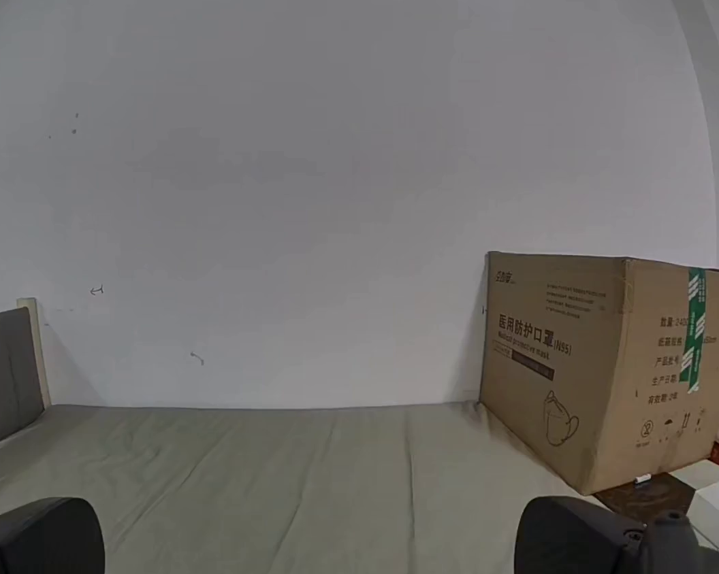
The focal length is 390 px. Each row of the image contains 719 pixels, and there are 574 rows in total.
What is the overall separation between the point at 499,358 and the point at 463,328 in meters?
0.155

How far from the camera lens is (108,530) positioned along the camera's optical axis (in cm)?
48.5

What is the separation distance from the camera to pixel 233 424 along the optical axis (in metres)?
0.994

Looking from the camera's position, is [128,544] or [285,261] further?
[285,261]

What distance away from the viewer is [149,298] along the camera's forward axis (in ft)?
3.479

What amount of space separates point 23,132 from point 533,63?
1.786 metres

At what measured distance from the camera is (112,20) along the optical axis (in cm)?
94.4

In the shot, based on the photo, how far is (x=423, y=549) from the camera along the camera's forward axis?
53.4cm

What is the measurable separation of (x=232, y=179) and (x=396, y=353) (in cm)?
72.4

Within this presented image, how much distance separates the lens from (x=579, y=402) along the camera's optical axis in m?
0.748

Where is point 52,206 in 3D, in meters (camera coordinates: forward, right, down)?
(0.979, -0.987, -0.295)

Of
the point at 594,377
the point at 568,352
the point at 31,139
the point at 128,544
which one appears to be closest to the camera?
the point at 128,544

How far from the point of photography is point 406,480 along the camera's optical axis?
0.754 m

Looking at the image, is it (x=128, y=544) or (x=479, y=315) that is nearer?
(x=128, y=544)

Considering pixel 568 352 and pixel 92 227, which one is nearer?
pixel 568 352

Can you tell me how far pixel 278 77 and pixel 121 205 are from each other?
24.36 inches

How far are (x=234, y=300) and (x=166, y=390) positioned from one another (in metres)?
0.373

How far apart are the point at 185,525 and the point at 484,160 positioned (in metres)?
1.252

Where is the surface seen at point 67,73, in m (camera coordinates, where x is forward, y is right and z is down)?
(0.940, -0.958, -0.777)

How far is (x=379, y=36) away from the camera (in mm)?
1079

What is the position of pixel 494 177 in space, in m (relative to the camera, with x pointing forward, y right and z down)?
(1.182, 0.438, -0.353)

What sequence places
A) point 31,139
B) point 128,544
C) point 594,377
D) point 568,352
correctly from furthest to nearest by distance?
point 31,139
point 568,352
point 594,377
point 128,544

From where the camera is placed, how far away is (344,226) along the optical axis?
1130mm
